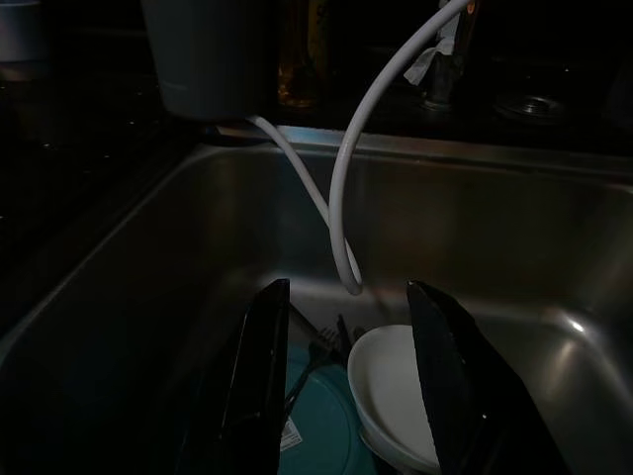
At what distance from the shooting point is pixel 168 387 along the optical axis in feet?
1.269

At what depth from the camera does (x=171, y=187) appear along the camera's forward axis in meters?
0.378

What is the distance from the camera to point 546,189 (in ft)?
1.365

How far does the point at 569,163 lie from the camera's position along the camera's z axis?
1.362 ft

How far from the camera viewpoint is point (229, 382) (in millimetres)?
71

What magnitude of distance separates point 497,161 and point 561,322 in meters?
0.222

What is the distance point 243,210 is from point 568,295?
1.309 feet

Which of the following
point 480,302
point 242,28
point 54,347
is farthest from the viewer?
point 480,302

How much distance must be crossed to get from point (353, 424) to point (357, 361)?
0.057 metres

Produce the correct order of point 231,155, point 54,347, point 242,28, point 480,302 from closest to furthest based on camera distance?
point 54,347, point 242,28, point 231,155, point 480,302

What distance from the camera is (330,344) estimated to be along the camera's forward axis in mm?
470

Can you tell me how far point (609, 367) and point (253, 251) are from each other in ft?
1.385

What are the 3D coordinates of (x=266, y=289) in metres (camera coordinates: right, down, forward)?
(-0.012, 0.014, 0.095)

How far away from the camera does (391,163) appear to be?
1.404 feet

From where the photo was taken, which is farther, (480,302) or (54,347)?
(480,302)

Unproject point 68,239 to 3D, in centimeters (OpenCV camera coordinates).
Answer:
(-16.7, 0.7, 26.6)

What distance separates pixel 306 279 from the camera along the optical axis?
525mm

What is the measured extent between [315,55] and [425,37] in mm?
154

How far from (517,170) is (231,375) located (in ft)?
1.377

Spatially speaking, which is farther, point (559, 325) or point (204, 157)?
point (559, 325)

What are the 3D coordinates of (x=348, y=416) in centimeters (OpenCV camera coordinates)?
(3.0, 18.0, 38.4)

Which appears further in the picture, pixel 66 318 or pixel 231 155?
pixel 231 155

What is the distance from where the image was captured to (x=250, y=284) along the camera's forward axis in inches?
20.14
